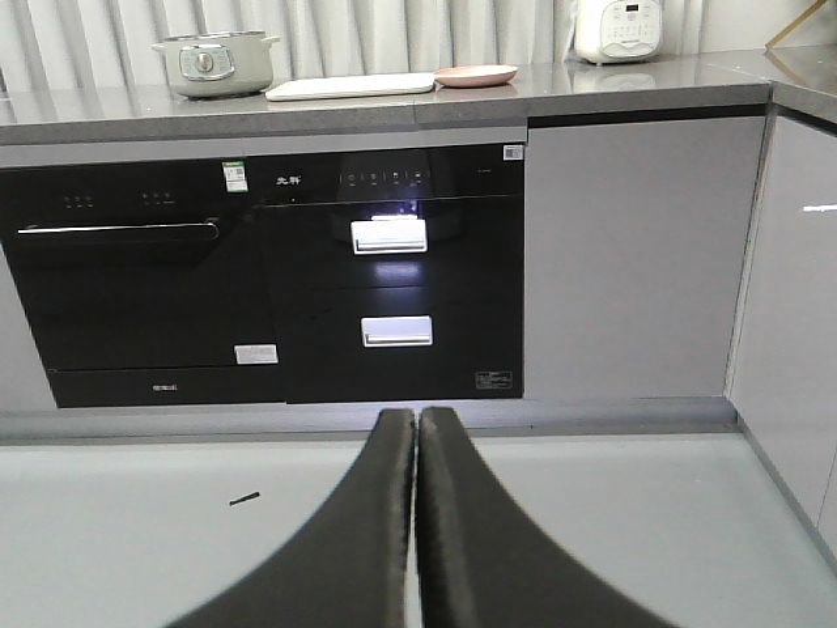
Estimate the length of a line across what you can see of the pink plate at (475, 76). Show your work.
Physical size ~ 18.0 cm
Endpoints: (434, 76), (513, 76)
Apparent size = 513 - 434 = 79 px
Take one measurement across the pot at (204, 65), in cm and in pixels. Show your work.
Physical size ~ 23.3 cm
Endpoints: (167, 68), (270, 60)
Apparent size = sqrt((270 - 167)**2 + (68 - 60)**2) = 103 px
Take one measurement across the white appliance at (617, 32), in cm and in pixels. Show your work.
Physical size ~ 21.1 cm
Endpoints: (576, 32), (661, 32)
Apparent size = 661 - 576 = 85 px
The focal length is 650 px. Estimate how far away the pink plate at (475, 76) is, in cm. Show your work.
Depth = focal length * physical size / apparent size = 650 * 18.0 / 79 = 148.1 cm
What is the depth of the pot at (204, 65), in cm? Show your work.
Depth = focal length * physical size / apparent size = 650 * 23.3 / 103 = 147.0 cm
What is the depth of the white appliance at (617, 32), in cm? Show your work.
Depth = focal length * physical size / apparent size = 650 * 21.1 / 85 = 161.4 cm
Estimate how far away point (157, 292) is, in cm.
150.5
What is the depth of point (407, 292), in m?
1.475
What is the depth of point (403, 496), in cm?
8.6
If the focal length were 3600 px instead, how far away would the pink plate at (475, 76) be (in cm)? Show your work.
Depth = focal length * physical size / apparent size = 3600 * 18.0 / 79 = 820.3 cm
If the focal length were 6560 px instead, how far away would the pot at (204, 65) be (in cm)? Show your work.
Depth = focal length * physical size / apparent size = 6560 * 23.3 / 103 = 1484.0 cm
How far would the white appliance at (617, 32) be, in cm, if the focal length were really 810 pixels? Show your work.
Depth = focal length * physical size / apparent size = 810 * 21.1 / 85 = 201.1 cm
